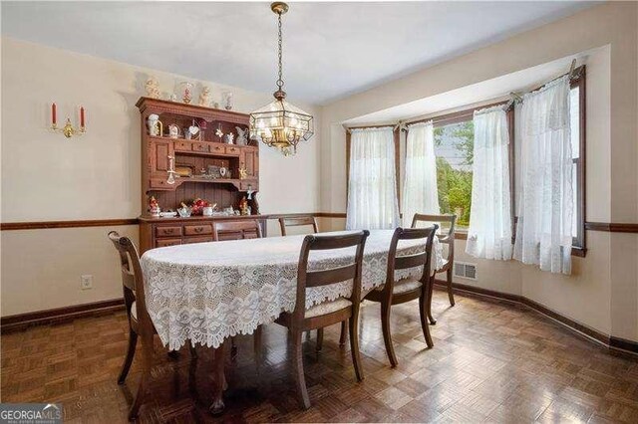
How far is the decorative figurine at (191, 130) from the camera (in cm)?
366.0
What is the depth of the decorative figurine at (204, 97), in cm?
373.7
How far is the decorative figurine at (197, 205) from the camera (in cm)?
368.9
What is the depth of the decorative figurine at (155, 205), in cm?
336.5
